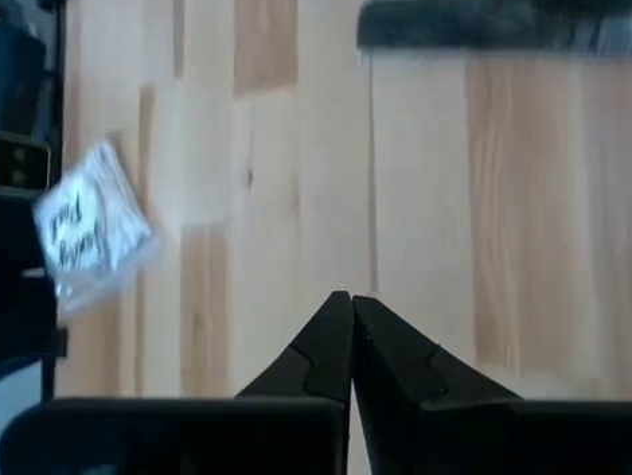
For the white packet at [93, 240], is its width over 0.18 meters?
A) Yes
B) No
B
What distance separates the white packet at [93, 240] from the camera?
A) 0.077 meters
B) 0.290 meters
C) 0.562 meters
D) 0.149 meters
B
I'm wondering how far the desk at [484, 193] is from the white packet at [93, 240].
A) 0.142 meters
B) 0.049 meters
C) 0.243 meters
D) 0.083 meters
C
